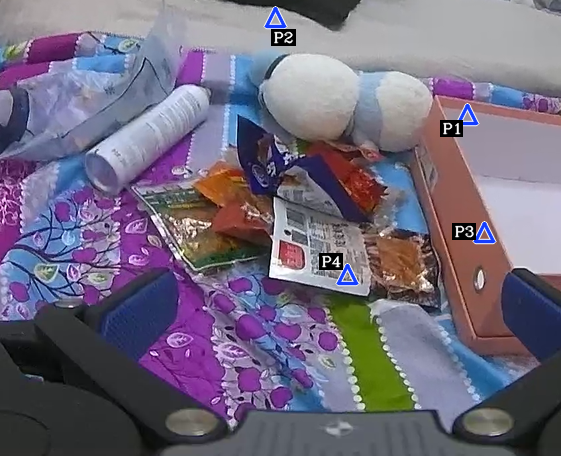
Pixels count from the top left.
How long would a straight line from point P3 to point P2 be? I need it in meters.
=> 0.607m
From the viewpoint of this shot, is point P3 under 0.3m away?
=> No
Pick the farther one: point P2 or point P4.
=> Point P2
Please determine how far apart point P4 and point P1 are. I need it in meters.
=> 0.290m
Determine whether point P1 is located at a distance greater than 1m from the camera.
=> No
